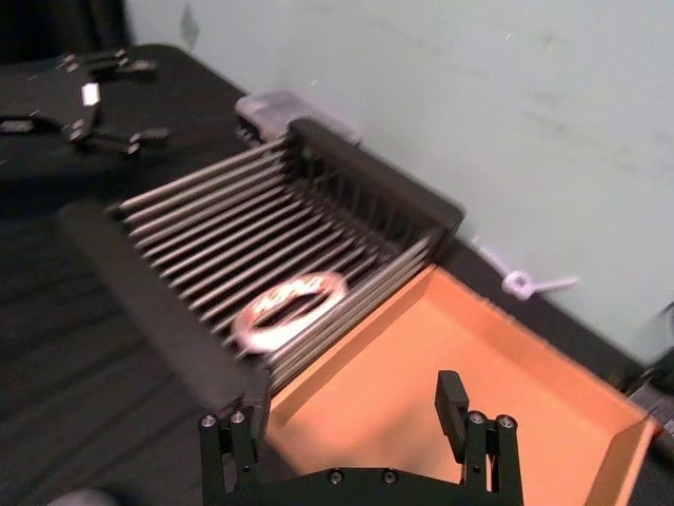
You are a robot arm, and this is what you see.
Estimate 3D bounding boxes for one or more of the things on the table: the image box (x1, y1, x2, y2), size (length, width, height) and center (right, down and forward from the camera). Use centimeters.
black metal rack: [61, 120, 462, 412]; [26.3, 21.7, 8.8]; [-5.5, -0.2, 37.2] cm

